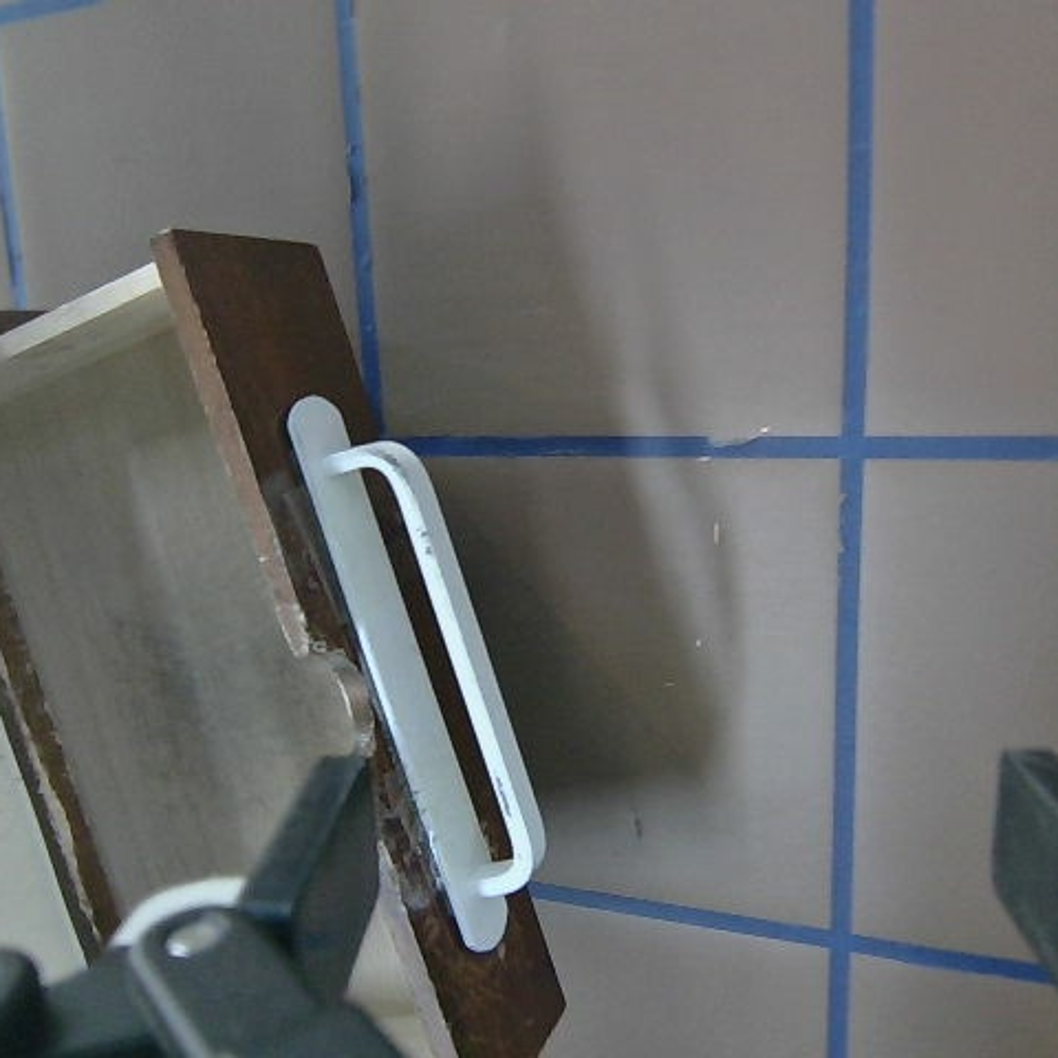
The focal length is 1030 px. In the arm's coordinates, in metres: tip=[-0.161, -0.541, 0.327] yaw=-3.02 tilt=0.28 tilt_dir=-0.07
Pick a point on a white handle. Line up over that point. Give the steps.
White handle: pixel (474, 882)
Spot straight below the gripper: (838, 509)
Offset right in the picture ≈ -0.112 m
Offset up in the picture ≈ -0.116 m
Picture right, in the arm's axes = (cos(yaw), sin(yaw)) = (cos(-3.02), sin(-3.02)) = (-0.993, -0.121)
Picture up, in the arm's axes = (-sin(yaw), cos(yaw)) = (0.121, -0.993)
Move = offset right * picture right + offset up * picture up = -0.112 * (-0.993, -0.121) + (-0.116) * (0.121, -0.993) = (0.097, 0.129) m
Goal = tip + move = (-0.161, -0.541) + (0.097, 0.129) = (-0.064, -0.412) m
Distance to move = sqrt(0.097^2 + 0.129^2) = 0.161 m
Lined up before moving (within 0.02 m)? 0.161 >= 0.02, so no
